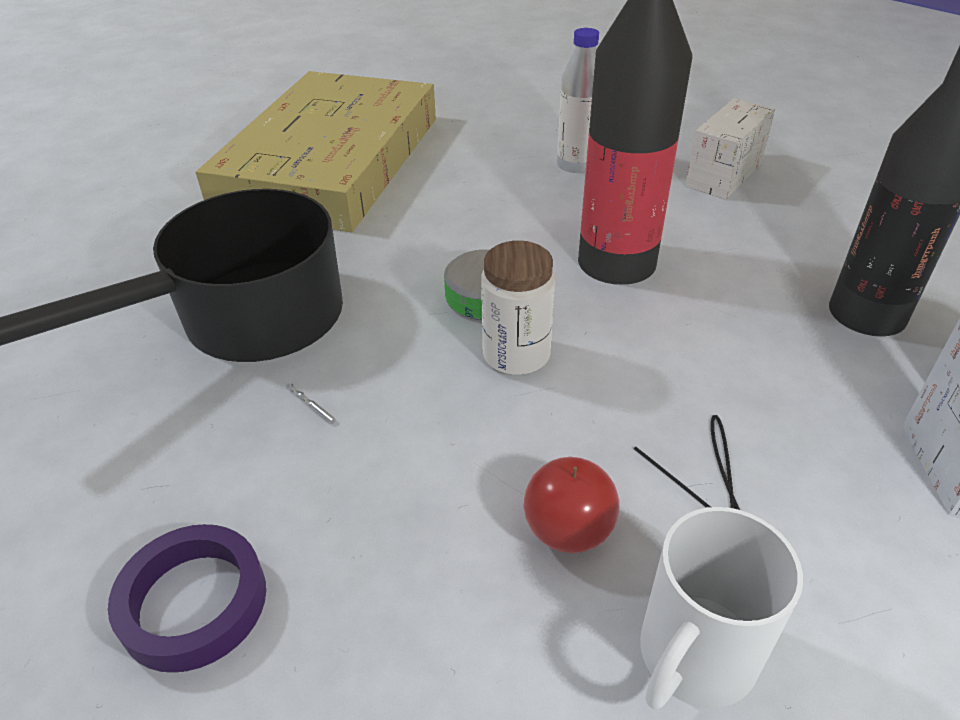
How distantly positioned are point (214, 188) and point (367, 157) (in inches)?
7.46

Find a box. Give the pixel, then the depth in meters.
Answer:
[729,148], 0.903 meters

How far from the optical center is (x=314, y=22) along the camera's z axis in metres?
1.440

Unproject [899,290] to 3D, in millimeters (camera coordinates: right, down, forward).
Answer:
(396, -66, 712)

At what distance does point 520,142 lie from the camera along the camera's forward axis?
1.067 metres

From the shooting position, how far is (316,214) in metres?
0.785

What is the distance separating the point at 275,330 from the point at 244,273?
0.154m

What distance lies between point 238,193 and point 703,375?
1.671 feet

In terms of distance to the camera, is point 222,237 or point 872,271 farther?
point 222,237

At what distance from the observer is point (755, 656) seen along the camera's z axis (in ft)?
1.459

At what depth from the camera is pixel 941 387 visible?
60.3cm

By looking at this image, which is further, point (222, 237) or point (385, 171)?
point (385, 171)

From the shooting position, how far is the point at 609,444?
25.75 inches

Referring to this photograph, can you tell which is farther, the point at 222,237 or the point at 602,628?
the point at 222,237

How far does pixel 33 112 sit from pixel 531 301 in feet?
3.139

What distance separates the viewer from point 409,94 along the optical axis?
41.76 inches

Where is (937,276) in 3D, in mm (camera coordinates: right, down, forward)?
(498, -91, 821)

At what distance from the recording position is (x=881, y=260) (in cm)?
70.1
